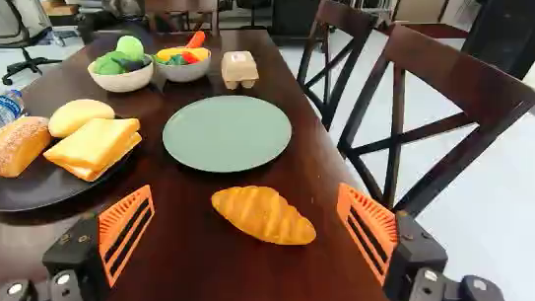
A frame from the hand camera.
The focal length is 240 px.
Q1. How long is the croissant at [264, 215], as best you can tell? No need to be exact. Write numbers in words.
A1. Twelve centimetres

Q2. the croissant at [264, 215] how wide
No need to be exact. Write numbers in words.
A2. Six centimetres

Q3. For the empty green plate at [228, 145] and the small carton at [237, 70], whose distance to the camera is larger?
A3. The small carton

Q4. Tell me which of the black plate at [5, 196] and the croissant at [264, 215] sits nearer to the lens.
A4. The croissant

